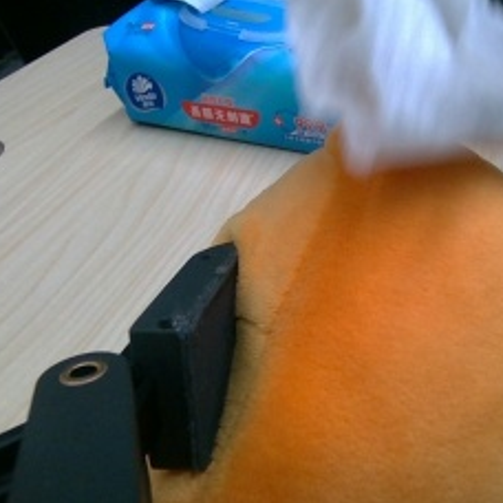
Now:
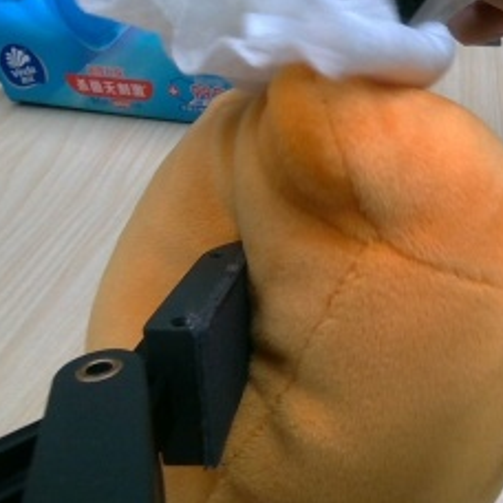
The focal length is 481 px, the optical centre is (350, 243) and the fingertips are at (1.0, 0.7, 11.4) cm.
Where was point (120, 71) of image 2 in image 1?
[230, 101]
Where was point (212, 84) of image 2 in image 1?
[316, 117]
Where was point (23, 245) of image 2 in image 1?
[140, 262]
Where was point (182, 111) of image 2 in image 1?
[283, 139]
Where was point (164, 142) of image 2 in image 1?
[264, 169]
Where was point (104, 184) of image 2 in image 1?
[211, 207]
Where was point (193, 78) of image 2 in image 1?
[298, 112]
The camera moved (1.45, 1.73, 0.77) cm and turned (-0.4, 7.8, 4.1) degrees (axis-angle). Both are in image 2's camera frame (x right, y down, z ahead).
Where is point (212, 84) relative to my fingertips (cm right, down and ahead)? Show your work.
Match in image 1: (316, 117)
Lens distortion: small
With the camera's turn undone = (316, 117) rotated by (0.4, -7.8, -4.1) degrees = (240, 116)
Disparity in y = 116 − 84 = 32 px
Pixels from centre = 116 − 243 = -127 px
Depth = (focal length × move down − pixels from centre × move ahead) ÷ disparity = (481 × 1.73 − (-127) × 0.77) ÷ 32 = (832.13 − (-97.79)) ÷ 32 = 929.92 ÷ 32 = 29.1 cm
Right of the camera = (x − centre x) × depth ÷ focal length = (212 − 350) × 29.1 ÷ 481 = -8.3 cm
Down from the camera = (y − centre y) × depth ÷ focal length = (84 − 243) × 29.1 ÷ 481 = -9.6 cm
From the fingertips = (right, down, depth) − fingertips = (-8.3, -9.6, 29.1) − (1.0, 0.7, 11.4) = (-9.3, -10.3, 17.7) cm
Between the fingers? no
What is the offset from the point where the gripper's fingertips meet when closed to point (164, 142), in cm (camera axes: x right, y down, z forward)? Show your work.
Match in image 1: (264, 169)
Lens distortion: small
With the camera's turn undone = (264, 169) rotated by (0.4, -7.8, -4.1) degrees = (189, 172)
Disparity in y = 172 − 142 = 30 px
Pixels from centre = 172 − 243 = -71 px
Depth = (focal length × move down − pixels from centre × move ahead) ÷ disparity = (481 × 1.73 − (-71) × 0.77) ÷ 30 = (832.13 − (-54.67)) ÷ 30 = 886.8 ÷ 30 = 29.6 cm
Right of the camera ≈ -11.6 cm
Down from the camera ≈ -6.3 cm
From the fingertips = (right, down, depth) − fingertips = (-11.6, -6.3, 29.6) − (1.0, 0.7, 11.4) = (-12.6, -7.0, 18.2) cm
Between the fingers? no
